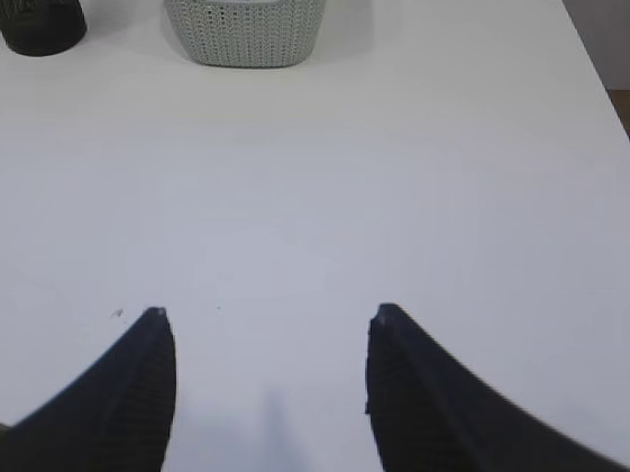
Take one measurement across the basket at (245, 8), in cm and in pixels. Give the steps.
Actual size ≈ 13.7 cm
Edge pixels: (166, 12), (323, 12)
Apparent size = 323 − 166 = 157 px
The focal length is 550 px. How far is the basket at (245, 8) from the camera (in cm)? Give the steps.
Distance = focal length × actual size / apparent size = 550 × 13.7 / 157 = 48.0 cm
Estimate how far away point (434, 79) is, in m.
0.507
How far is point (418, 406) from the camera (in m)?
0.087
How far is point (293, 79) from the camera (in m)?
0.510
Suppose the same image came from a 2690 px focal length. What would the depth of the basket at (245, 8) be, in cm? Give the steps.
Distance = focal length × actual size / apparent size = 2690 × 13.7 / 157 = 234.7 cm
